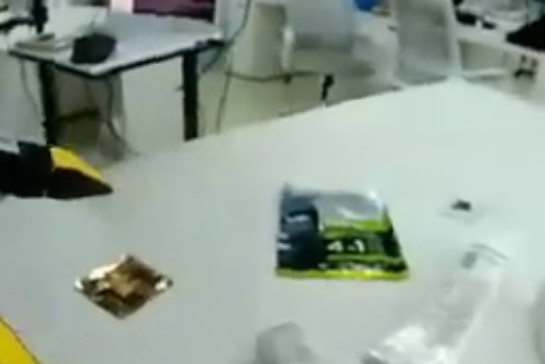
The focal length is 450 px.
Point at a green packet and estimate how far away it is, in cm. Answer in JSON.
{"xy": [336, 233], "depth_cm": 43.4}
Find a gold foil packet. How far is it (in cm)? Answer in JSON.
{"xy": [119, 286], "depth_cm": 33.6}
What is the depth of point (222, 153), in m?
0.592
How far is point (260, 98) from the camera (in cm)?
335.0
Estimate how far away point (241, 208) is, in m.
0.468
